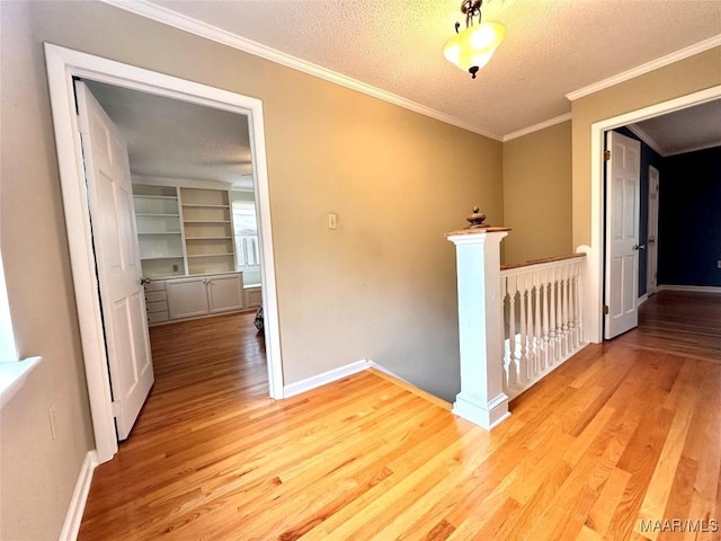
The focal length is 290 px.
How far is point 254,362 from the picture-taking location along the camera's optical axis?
2.87 m

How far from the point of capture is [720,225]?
468cm

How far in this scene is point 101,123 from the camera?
69.4 inches

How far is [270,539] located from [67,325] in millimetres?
1307

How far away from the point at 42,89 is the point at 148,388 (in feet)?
6.40

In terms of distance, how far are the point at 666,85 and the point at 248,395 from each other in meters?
4.05

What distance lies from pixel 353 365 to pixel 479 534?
145 centimetres

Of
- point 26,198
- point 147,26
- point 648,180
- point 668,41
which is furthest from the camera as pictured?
point 648,180

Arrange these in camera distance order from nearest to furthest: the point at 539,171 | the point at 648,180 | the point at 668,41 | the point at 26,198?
1. the point at 26,198
2. the point at 668,41
3. the point at 539,171
4. the point at 648,180

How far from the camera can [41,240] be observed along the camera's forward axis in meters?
1.20

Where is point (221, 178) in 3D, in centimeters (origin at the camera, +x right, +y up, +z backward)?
(-249, 165, -523)

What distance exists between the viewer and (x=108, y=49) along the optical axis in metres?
1.48

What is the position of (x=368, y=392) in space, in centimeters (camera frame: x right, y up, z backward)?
(6, -87, -208)

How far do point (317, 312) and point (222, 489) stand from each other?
46.2 inches

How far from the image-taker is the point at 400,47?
201cm

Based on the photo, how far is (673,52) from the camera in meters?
2.21

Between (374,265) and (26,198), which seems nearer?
(26,198)

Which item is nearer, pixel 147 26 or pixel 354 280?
pixel 147 26

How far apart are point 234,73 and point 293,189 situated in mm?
780

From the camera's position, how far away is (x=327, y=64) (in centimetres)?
215

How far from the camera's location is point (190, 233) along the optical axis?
207 inches

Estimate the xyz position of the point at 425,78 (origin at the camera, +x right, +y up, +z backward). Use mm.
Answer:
(534, 1582, -2404)
